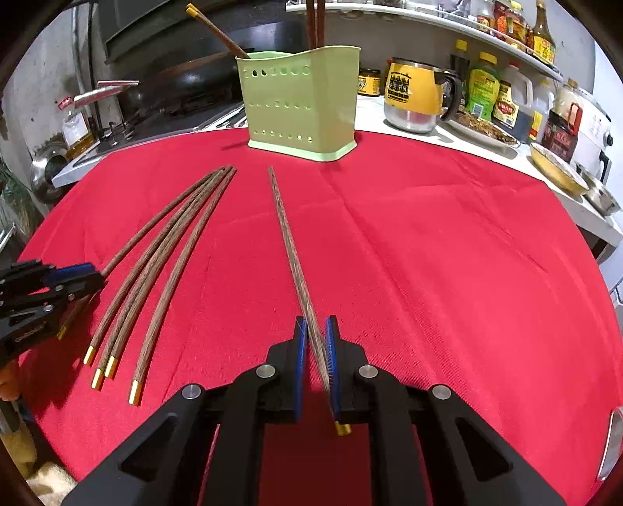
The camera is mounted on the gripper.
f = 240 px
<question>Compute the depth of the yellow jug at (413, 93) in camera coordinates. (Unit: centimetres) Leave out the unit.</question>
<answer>28.1</answer>
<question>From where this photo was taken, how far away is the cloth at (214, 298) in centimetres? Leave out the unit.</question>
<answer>14.5</answer>
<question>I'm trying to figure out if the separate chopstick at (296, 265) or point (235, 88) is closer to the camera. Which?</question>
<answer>separate chopstick at (296, 265)</answer>
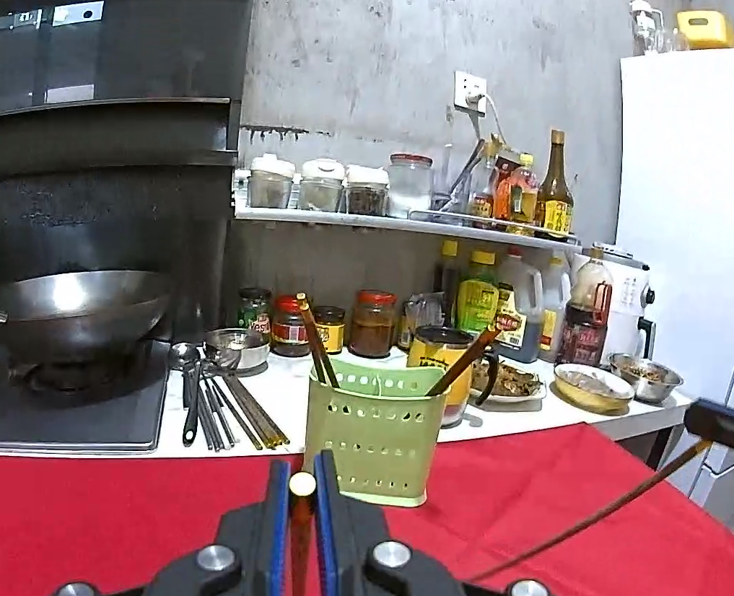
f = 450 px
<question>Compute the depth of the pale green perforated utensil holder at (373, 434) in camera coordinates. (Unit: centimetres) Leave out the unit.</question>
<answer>42.1</answer>
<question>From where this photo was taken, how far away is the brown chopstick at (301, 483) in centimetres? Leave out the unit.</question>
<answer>10.4</answer>
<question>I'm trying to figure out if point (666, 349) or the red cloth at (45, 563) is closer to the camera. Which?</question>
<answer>red cloth at (45, 563)</answer>
